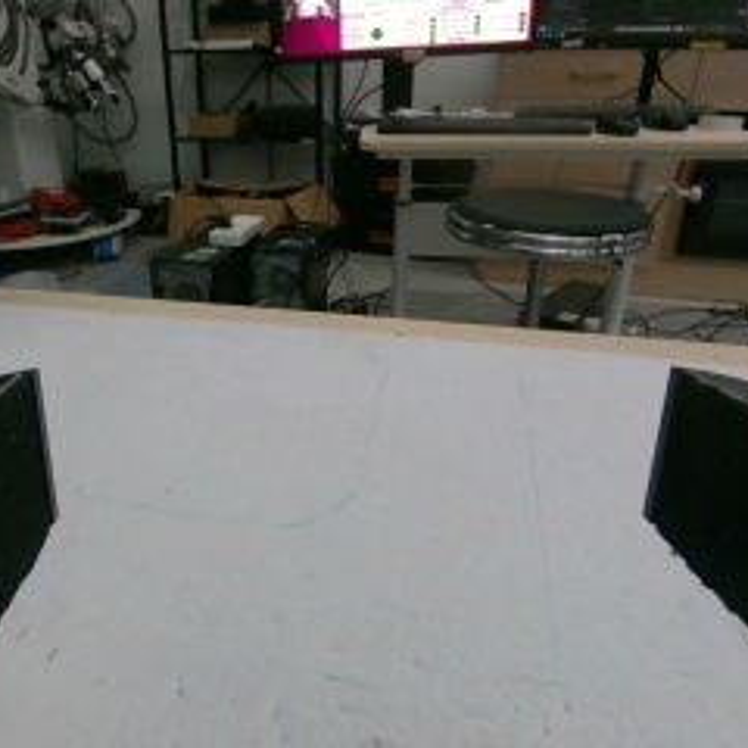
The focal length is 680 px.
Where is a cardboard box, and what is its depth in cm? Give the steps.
Pixel: (278, 201)
Edge pixels: (170, 214), (328, 198)
Size in pixels = sqrt((328 - 170)^2 + (214 - 198)^2) = 159 px
Physical size: about 64.7 cm
Depth = focal length * physical size / size in pixels = 680 * 64.7 / 159 = 276.7 cm
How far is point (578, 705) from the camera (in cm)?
18.6
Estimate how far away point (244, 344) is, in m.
0.420
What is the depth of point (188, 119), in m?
3.169
